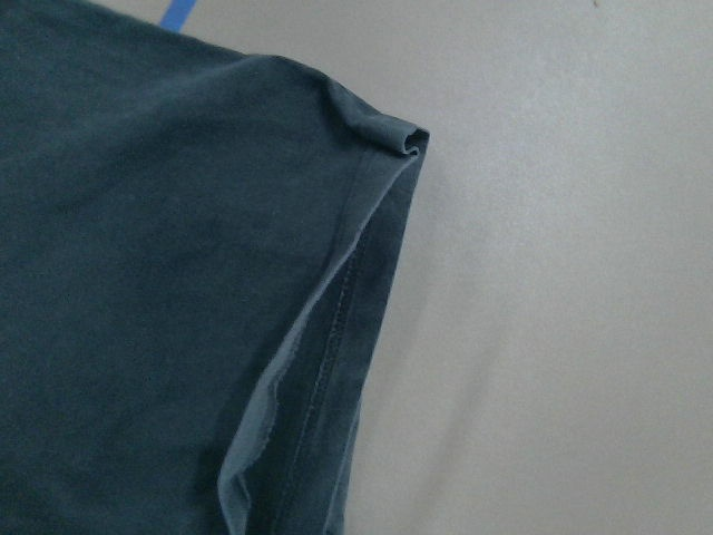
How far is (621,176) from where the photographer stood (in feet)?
0.866

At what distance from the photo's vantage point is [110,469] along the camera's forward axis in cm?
21.1

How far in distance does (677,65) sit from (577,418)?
196mm

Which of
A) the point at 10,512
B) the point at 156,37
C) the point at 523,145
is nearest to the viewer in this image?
the point at 10,512

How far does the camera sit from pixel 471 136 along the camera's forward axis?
254 mm

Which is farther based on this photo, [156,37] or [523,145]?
[523,145]

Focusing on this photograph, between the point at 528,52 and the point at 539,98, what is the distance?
2.5cm

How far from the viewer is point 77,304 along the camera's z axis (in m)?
0.214

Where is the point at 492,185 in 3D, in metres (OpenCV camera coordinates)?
(0.066, -0.039, 0.253)

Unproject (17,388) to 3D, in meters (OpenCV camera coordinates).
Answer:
(-0.138, 0.050, 0.208)

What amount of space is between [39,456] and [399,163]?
0.195 metres

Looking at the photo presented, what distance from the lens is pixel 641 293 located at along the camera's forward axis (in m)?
0.259

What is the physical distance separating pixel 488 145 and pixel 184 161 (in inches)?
5.69

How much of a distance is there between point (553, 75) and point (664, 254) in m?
0.108

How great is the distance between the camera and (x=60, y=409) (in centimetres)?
21.1

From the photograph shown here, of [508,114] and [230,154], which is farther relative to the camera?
[508,114]

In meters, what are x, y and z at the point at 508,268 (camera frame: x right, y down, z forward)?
(0.073, 0.001, 0.249)

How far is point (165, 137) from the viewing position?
0.738 feet

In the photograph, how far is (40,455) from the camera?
0.207 metres

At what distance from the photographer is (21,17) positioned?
228 millimetres

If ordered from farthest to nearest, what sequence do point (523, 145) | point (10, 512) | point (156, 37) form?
point (523, 145)
point (156, 37)
point (10, 512)

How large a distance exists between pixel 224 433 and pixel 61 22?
196 millimetres

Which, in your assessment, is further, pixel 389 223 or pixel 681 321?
pixel 681 321
